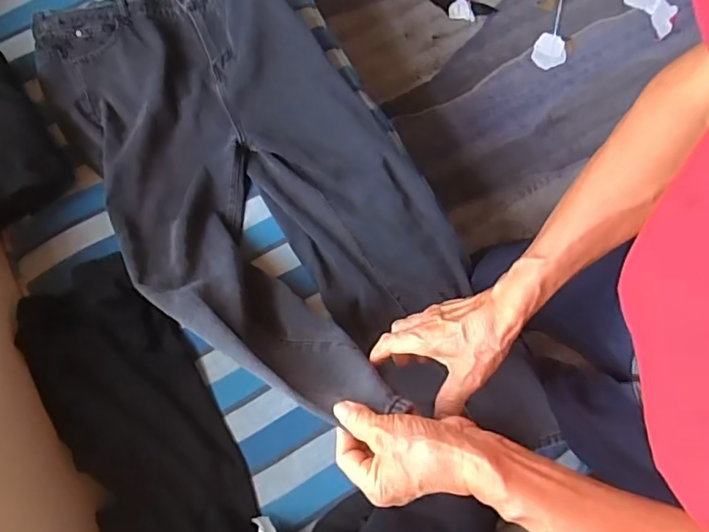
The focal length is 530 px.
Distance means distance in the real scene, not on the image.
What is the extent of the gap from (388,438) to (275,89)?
0.66m

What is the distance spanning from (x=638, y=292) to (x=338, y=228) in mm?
526

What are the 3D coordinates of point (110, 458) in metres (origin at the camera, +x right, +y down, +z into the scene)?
(-0.335, 0.261, 0.713)

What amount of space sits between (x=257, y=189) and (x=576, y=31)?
1009mm

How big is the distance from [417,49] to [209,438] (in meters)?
1.06

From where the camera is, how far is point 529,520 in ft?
1.18

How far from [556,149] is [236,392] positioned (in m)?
0.96

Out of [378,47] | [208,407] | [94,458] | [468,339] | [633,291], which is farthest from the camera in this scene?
[378,47]

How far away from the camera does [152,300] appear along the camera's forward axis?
2.203 ft

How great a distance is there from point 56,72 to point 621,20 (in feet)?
4.37

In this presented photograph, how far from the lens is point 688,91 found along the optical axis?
35.1cm

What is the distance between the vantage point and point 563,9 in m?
1.36

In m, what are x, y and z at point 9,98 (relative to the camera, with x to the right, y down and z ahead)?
(-0.497, -0.240, 0.706)

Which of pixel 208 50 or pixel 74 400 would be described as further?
pixel 208 50

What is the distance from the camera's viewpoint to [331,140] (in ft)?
2.82

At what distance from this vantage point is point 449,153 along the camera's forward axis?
4.254 feet

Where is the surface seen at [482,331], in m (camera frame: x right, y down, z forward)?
(0.107, 0.054, 0.462)

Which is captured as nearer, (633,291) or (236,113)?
(633,291)

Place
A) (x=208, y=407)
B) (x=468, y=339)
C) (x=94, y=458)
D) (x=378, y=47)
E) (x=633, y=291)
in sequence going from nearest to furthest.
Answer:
(x=633, y=291) < (x=468, y=339) < (x=94, y=458) < (x=208, y=407) < (x=378, y=47)

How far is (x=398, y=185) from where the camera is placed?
84.7cm

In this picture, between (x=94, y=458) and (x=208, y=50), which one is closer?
(x=94, y=458)

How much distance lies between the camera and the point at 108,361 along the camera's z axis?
746mm

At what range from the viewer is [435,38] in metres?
1.35
